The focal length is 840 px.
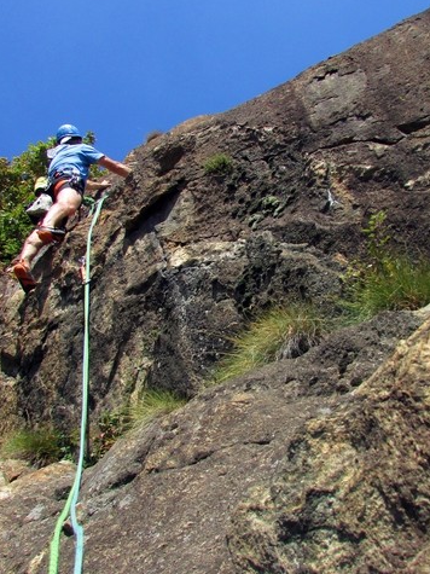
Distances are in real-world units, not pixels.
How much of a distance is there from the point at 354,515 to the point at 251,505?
56 cm

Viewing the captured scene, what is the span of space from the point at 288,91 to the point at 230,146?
2.43ft

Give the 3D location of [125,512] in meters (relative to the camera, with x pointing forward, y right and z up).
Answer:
(4.64, -0.49, -1.24)

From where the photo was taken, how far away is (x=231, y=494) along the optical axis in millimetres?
4138

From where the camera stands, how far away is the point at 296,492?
134 inches

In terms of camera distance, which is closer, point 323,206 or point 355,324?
point 355,324

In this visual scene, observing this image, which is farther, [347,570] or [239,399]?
[239,399]

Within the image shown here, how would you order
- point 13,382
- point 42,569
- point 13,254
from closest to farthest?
point 42,569
point 13,382
point 13,254

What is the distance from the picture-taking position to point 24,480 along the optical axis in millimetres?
6365

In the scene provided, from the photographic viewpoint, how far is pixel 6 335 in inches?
349

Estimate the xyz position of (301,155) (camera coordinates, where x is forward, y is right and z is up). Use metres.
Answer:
(7.14, 0.73, 1.12)

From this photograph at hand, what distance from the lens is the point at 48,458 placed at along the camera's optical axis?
23.2 feet

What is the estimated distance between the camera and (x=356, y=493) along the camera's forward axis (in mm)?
3180

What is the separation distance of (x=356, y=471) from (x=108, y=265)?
4974 millimetres

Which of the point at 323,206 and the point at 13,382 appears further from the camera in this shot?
the point at 13,382

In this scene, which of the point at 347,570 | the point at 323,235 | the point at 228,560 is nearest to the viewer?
the point at 347,570

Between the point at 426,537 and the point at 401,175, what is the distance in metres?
4.00

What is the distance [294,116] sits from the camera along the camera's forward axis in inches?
292

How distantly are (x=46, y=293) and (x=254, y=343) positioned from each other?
3333 mm

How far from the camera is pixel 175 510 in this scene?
4.33 metres

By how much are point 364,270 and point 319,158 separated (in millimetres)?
1312

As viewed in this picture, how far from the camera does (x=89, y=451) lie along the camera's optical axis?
6.63 m

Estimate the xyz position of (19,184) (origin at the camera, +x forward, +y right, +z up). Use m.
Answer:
(16.27, -3.76, 1.98)
